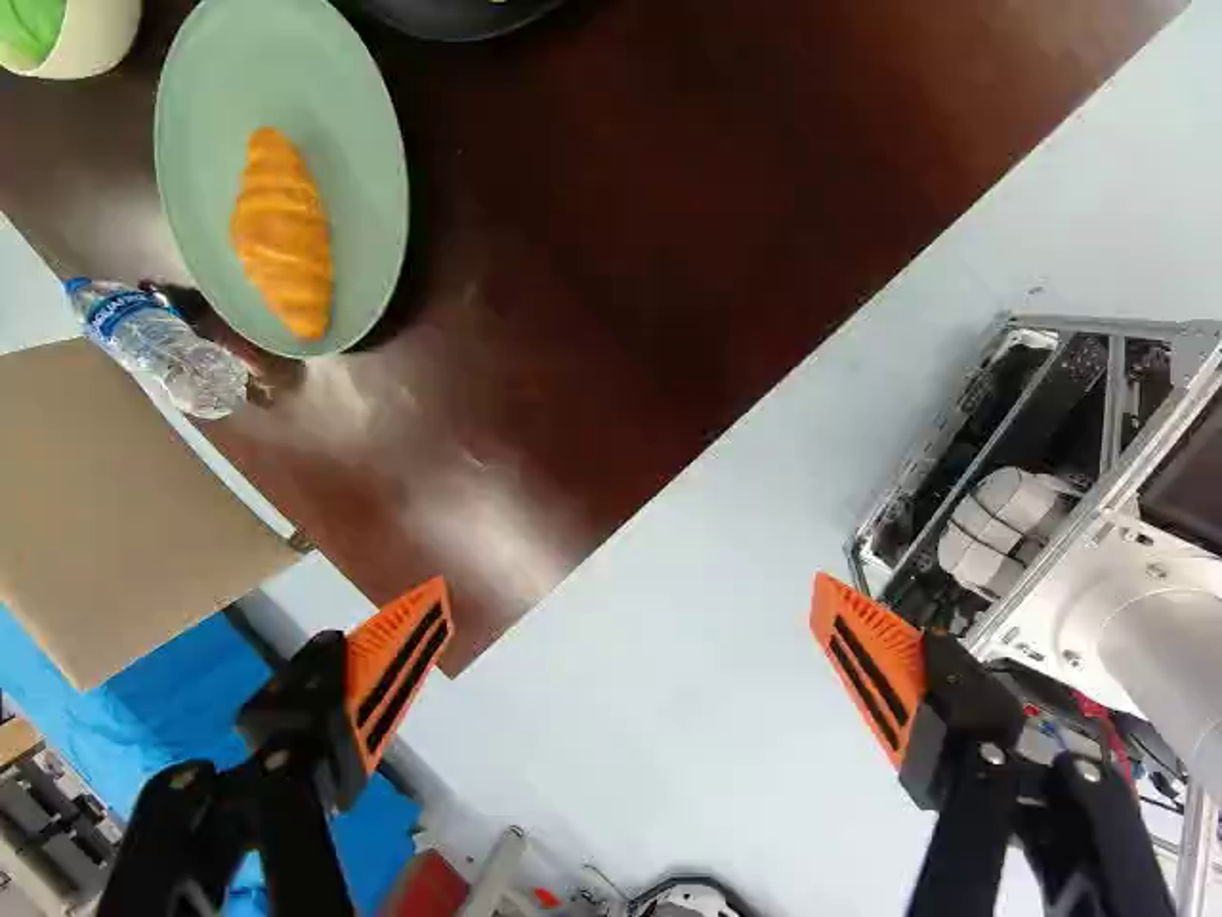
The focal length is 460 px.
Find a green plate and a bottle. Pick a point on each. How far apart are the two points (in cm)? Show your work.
Green plate: pixel (252, 65), depth ≈ 32.3 cm
Bottle: pixel (134, 325), depth ≈ 39.1 cm
Offset in the image plane ≈ 23.1 cm
Depth offset = 39.1 - 32.3 = 6.8 cm
Total distance = √(offset in the image plane² + depth offset²) = √(23.1² + 6.8²) = 24.1 cm
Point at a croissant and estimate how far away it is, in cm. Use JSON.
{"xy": [277, 224], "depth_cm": 32.3}
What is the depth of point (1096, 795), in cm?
9.2
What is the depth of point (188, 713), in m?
1.37
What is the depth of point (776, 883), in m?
1.50
